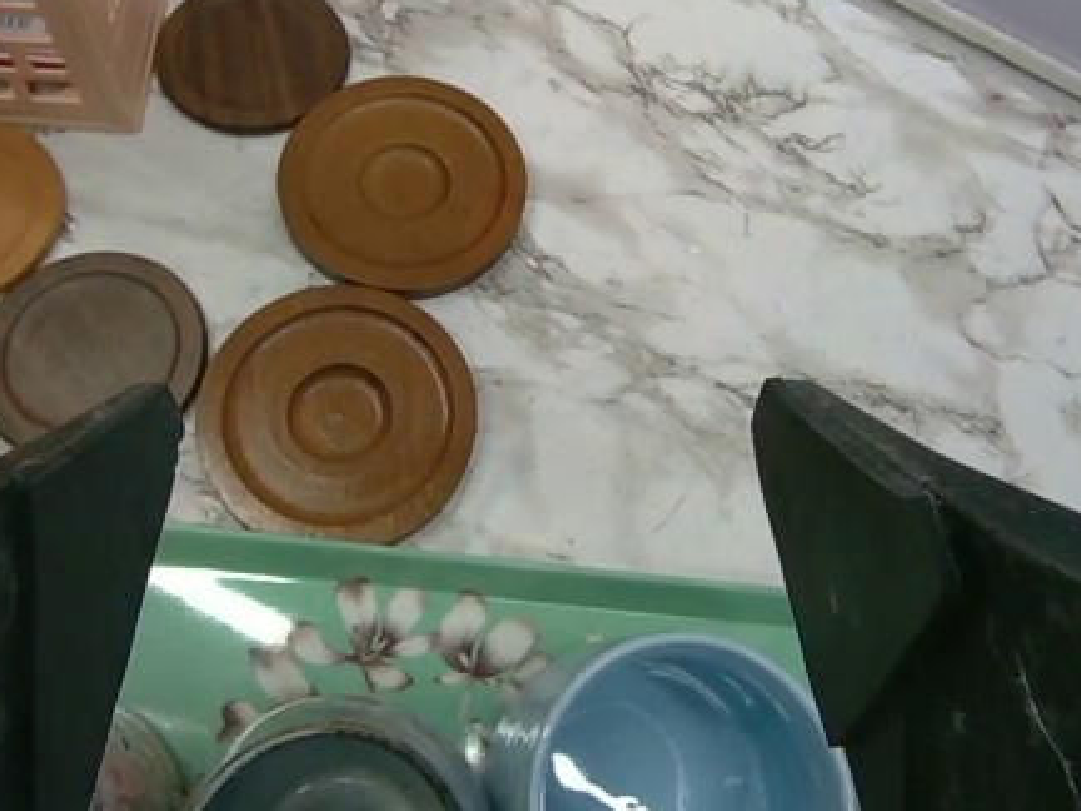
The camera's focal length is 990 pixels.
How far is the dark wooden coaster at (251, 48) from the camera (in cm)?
45.7
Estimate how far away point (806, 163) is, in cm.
47.5
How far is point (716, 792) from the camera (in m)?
0.343
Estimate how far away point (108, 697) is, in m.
0.121
